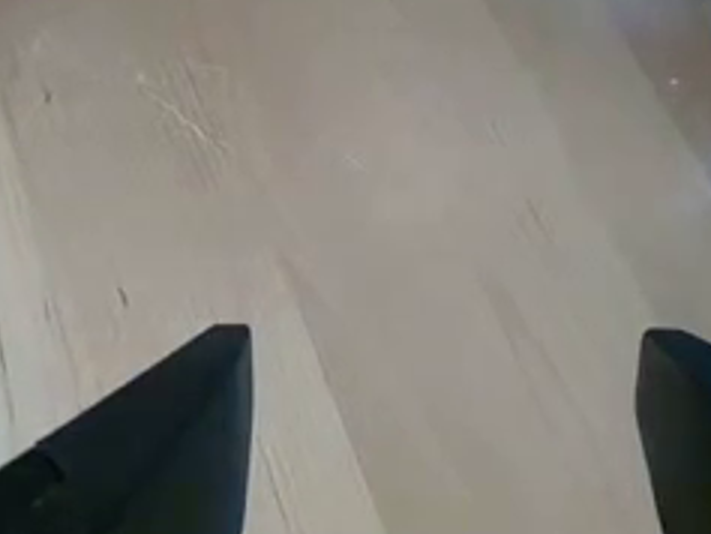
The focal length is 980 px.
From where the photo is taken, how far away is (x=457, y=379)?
0.209 meters

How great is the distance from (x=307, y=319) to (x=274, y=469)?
0.033 m

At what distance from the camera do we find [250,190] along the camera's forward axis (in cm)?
21.1

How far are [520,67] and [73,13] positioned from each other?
124 millimetres

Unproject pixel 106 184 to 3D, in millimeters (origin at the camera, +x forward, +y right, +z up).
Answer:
(198, -50, 17)

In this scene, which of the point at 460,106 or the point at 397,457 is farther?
the point at 460,106

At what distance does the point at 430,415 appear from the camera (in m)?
0.202

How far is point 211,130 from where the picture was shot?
0.707 ft

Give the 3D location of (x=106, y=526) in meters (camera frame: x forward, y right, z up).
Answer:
(0.063, -0.016, -0.017)

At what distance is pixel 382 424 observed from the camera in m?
0.196

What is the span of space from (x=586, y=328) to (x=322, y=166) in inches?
2.89

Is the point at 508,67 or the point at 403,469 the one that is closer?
the point at 403,469

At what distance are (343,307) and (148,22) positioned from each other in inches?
3.22

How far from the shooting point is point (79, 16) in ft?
0.711

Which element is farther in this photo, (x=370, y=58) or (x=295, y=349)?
(x=370, y=58)

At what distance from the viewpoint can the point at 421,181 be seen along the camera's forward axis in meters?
0.234

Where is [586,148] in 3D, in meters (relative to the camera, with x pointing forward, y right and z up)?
(0.266, 0.063, 0.033)

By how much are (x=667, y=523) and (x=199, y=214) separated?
0.416 feet

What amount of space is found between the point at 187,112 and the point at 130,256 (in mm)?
41

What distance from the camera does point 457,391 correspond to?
0.681 feet

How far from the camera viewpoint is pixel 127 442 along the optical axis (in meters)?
0.076
